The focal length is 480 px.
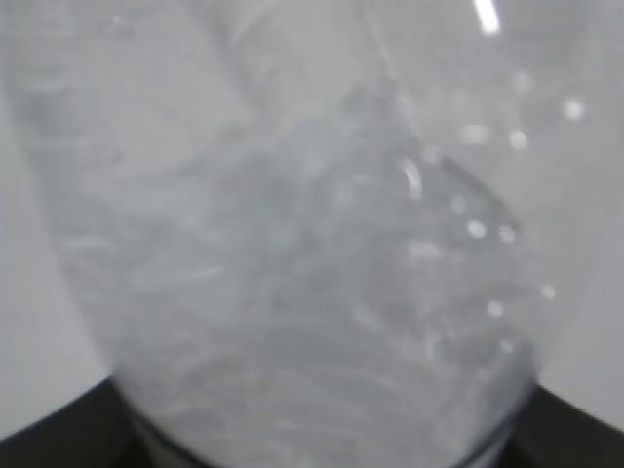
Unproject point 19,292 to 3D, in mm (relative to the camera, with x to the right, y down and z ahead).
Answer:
(-197, 51, 324)

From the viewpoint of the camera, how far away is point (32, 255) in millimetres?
341

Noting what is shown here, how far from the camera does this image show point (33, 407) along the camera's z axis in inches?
12.07

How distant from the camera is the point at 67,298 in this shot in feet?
1.174

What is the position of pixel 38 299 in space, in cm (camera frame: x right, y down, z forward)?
(-19.1, 5.8, 33.5)

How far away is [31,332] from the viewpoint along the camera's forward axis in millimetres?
322

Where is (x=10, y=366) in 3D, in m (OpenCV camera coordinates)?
(-0.190, 0.094, 0.302)

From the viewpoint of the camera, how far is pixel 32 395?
0.309 meters

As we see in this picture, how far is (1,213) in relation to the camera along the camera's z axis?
0.330 metres

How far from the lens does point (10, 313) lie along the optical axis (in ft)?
1.026

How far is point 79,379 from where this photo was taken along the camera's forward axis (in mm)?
345

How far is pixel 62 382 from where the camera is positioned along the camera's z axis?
0.332 meters
